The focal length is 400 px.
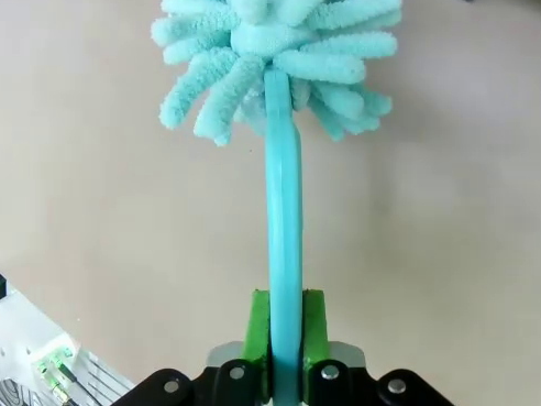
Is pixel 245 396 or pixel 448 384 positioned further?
pixel 448 384

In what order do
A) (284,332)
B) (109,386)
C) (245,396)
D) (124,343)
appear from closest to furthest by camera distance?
(245,396) → (284,332) → (124,343) → (109,386)

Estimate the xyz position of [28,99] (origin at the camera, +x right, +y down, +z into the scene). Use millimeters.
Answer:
(-243, -106, 338)

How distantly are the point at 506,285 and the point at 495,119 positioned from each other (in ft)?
0.335

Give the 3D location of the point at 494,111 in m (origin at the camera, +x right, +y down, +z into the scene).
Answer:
(0.129, -0.054, 0.201)

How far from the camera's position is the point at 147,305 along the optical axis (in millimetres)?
321

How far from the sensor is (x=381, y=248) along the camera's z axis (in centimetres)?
24.1

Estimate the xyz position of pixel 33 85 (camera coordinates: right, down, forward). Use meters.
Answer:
(-0.233, -0.119, 0.332)

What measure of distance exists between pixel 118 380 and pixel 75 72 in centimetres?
48.1

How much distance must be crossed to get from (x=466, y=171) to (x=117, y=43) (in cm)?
27.2

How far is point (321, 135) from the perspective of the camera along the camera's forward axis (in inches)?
9.53

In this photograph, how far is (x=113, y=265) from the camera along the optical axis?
32.8cm

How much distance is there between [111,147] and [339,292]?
210 millimetres

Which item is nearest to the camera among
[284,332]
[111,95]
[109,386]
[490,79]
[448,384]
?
[284,332]

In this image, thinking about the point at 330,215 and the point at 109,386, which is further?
the point at 109,386

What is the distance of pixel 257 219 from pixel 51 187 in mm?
217

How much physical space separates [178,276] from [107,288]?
8.7 centimetres

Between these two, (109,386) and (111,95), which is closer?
(111,95)

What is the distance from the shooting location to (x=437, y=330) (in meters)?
0.235

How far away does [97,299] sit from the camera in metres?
0.345

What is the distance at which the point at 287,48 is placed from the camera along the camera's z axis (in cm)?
11.4

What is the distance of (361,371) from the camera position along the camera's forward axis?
102mm

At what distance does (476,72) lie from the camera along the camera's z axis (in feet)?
0.658
